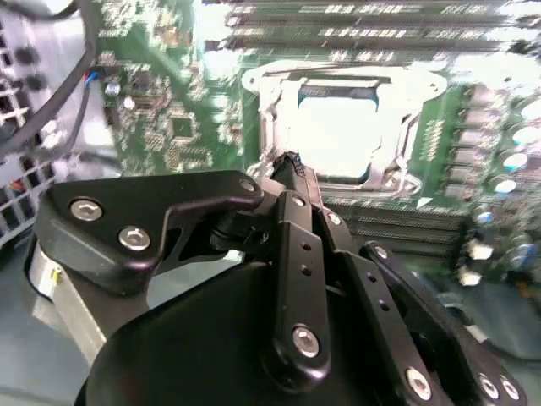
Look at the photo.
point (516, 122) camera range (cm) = 16.7
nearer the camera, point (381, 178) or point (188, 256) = point (188, 256)
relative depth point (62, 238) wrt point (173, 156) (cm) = -15.2
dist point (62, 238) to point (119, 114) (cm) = 16.7
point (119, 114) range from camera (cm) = 21.3
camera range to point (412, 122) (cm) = 17.5
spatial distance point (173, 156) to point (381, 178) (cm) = 13.1
